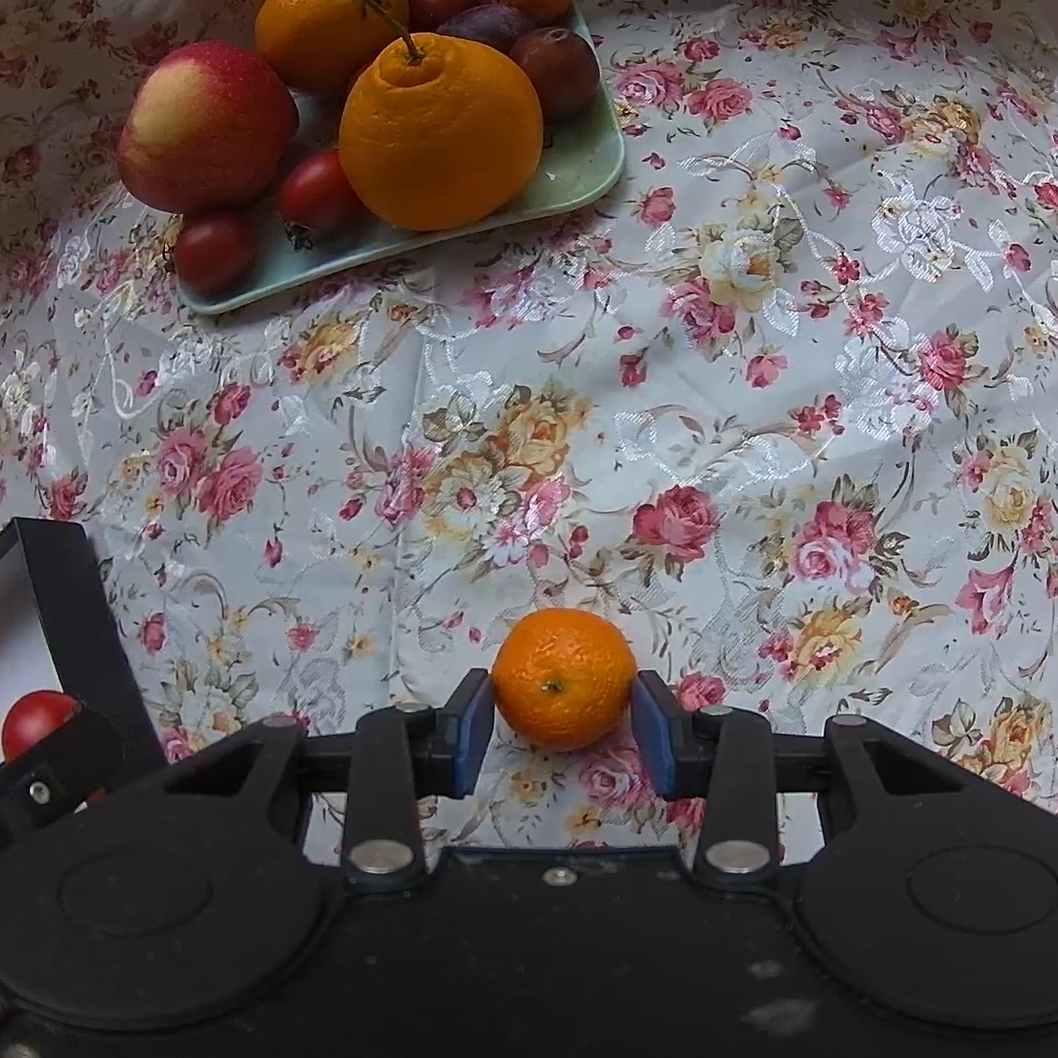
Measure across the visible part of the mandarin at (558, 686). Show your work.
True size ≈ 3.4 cm
Edge pixels: (535, 742), (590, 613)
Apparent size = √((590 − 535)² + (742 − 613)²) = 140 px
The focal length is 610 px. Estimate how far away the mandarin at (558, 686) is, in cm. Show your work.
Distance = focal length × true size ÷ apparent size = 610 × 3.4 ÷ 140 = 14.8 cm
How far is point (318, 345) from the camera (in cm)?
19.7
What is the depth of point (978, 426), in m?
0.173
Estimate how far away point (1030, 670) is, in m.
0.166
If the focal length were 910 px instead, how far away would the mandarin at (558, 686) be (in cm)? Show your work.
Distance = focal length × true size ÷ apparent size = 910 × 3.4 ÷ 140 = 22.1 cm
